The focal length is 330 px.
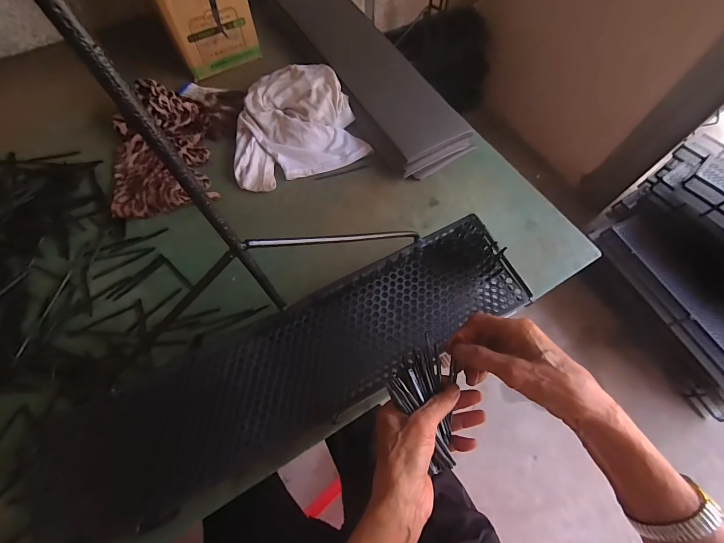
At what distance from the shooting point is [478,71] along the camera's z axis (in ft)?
4.776

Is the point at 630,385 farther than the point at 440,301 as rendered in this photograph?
Yes

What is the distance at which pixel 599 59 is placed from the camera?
1069 mm

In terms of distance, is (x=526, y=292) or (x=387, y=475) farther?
(x=526, y=292)

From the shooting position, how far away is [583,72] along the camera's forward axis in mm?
1134

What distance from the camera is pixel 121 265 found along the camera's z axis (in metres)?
0.542

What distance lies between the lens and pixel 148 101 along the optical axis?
588mm

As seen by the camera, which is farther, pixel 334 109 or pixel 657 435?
pixel 657 435

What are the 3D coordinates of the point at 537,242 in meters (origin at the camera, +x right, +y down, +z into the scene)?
(0.310, -0.051, 0.582)

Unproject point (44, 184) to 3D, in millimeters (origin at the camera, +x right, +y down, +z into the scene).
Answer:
(-563, -155, 586)

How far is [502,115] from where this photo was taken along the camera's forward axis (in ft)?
4.934

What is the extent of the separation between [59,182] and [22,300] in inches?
8.81

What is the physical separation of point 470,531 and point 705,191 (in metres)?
1.076

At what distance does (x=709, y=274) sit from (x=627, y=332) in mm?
270

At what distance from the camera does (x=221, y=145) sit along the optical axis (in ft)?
2.089

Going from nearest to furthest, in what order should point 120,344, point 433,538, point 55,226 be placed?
point 433,538 < point 120,344 < point 55,226

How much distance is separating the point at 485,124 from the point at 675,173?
0.784m

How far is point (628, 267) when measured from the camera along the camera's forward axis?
39.96 inches

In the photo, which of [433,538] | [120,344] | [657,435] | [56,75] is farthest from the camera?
[657,435]

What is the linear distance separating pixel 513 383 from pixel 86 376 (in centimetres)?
54.1

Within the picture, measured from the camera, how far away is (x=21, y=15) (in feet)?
2.269

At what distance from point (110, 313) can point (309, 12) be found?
0.775 metres

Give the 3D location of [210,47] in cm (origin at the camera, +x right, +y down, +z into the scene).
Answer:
(-31.1, -46.2, 67.9)
